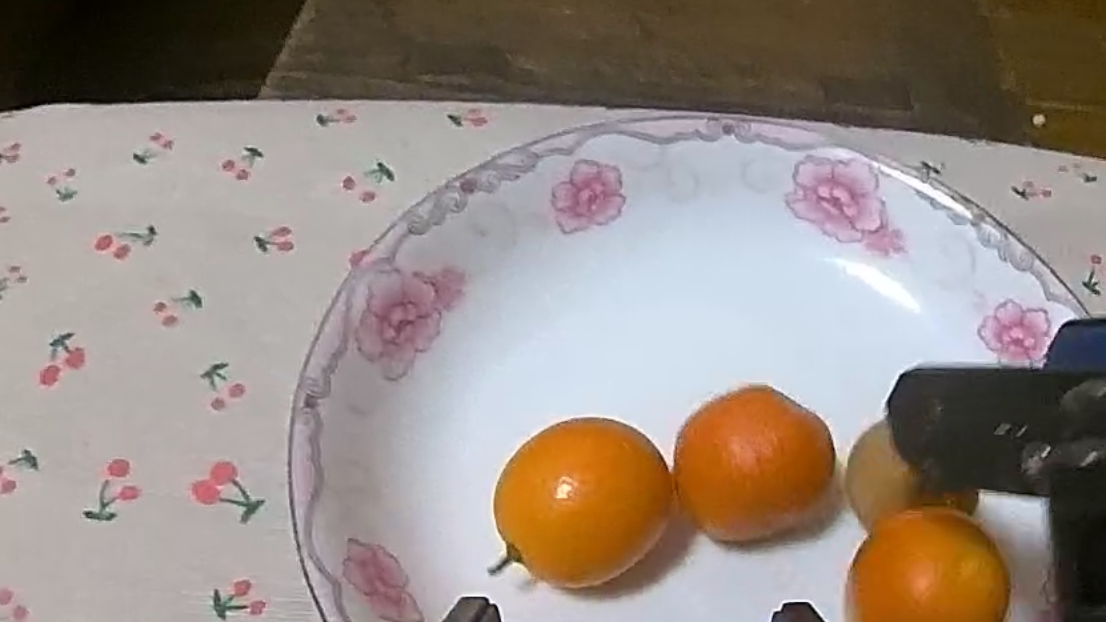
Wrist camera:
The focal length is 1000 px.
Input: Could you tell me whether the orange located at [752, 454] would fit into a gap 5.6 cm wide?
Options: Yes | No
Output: Yes
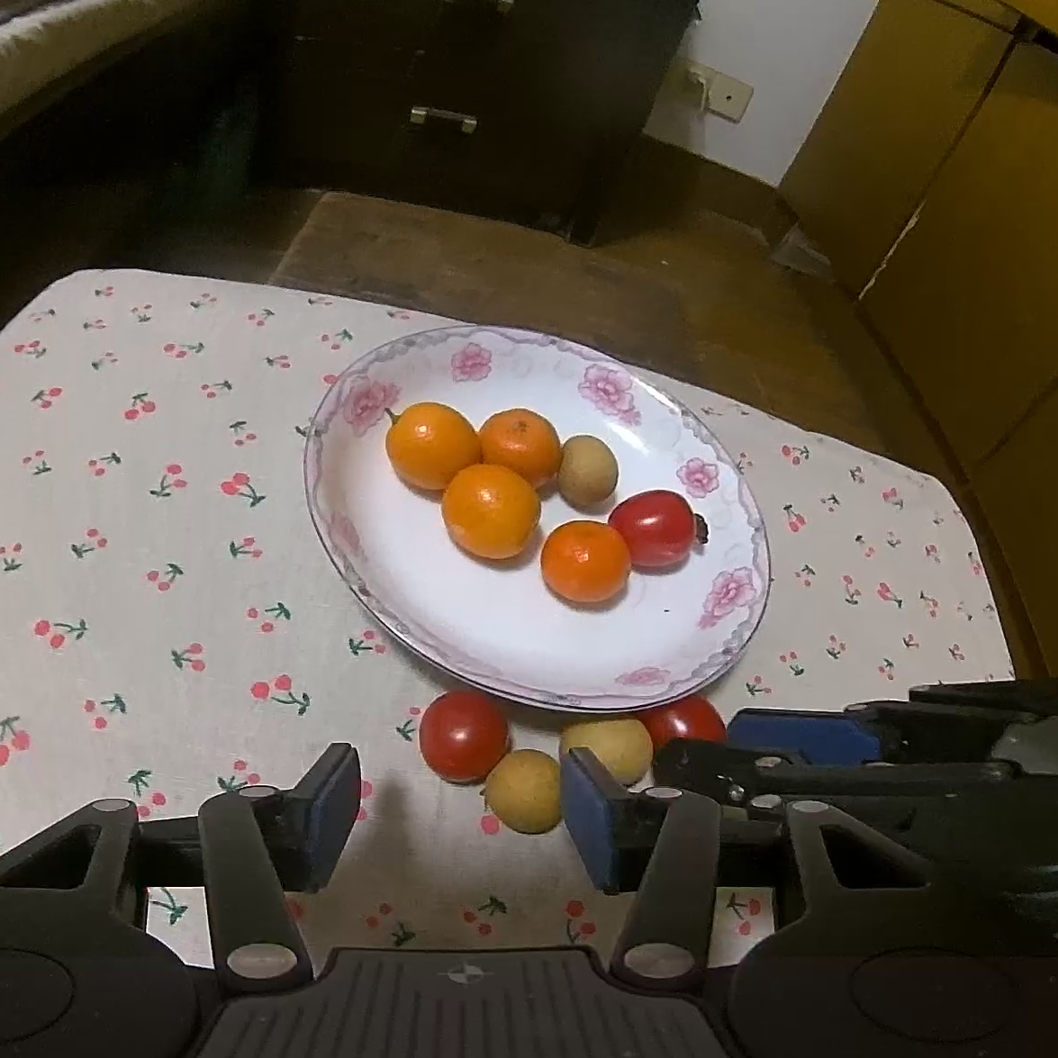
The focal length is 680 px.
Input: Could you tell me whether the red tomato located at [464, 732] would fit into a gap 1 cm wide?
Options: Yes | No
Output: No
